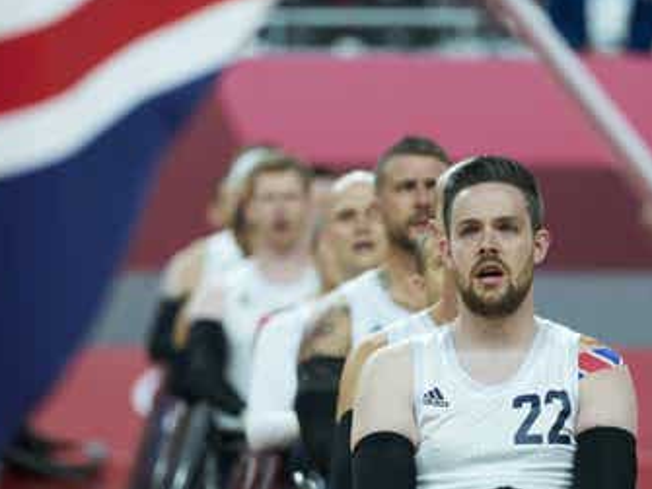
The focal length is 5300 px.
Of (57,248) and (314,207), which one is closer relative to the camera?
(57,248)

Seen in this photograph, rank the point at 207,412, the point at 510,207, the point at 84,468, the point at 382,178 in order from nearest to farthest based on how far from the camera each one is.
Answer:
the point at 510,207 < the point at 382,178 < the point at 207,412 < the point at 84,468

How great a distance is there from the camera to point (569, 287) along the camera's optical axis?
3022cm

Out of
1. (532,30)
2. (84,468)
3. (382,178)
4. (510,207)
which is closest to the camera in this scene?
(532,30)

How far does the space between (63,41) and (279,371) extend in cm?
699

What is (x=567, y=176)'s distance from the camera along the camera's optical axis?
29.3 m

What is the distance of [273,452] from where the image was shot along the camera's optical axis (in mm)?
13428

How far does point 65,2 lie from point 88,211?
0.88 ft

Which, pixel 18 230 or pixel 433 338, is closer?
pixel 18 230

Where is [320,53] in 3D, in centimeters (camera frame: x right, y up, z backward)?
(-3, 104, -2884)

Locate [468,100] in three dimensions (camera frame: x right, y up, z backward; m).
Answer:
(0.76, 0.77, -28.33)

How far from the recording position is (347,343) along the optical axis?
1226 cm

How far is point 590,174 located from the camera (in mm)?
29241

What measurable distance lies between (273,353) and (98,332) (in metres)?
16.9

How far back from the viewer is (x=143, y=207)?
21.0ft

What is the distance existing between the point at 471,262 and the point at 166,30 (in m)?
3.33

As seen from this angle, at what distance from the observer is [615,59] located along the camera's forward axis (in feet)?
92.5

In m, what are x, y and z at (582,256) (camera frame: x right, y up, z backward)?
(1.45, -0.07, -29.93)

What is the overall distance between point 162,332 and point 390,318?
8.51 meters

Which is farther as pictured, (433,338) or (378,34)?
(378,34)

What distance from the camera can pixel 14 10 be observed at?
20.9 feet

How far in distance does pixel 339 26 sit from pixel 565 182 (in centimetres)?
264

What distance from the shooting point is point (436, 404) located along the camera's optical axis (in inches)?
387
